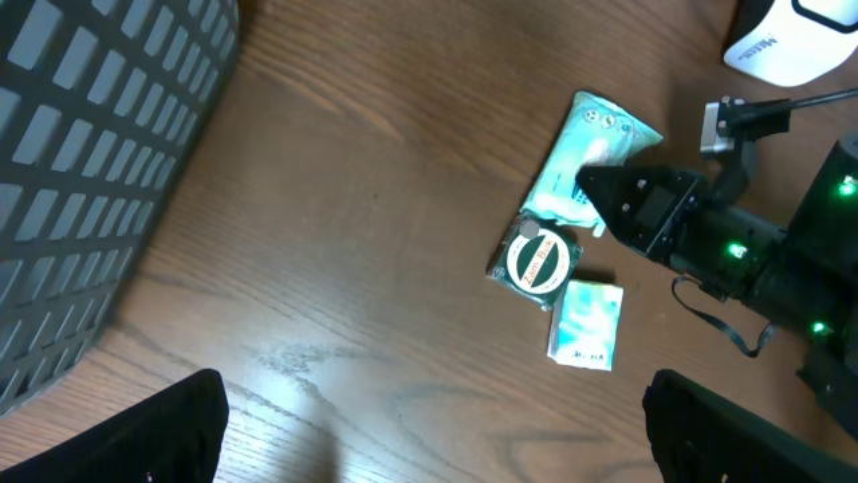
Left/right direction to push the green packet at (582,340) to the grey basket at (117,66): left.
Pushing the grey basket at (117,66) to the green packet at (582,340) moves it, in depth from the camera, farther
The green packet at (582,340) is the target; the vertical direction the grey basket at (117,66) needs to travel in the image is down.
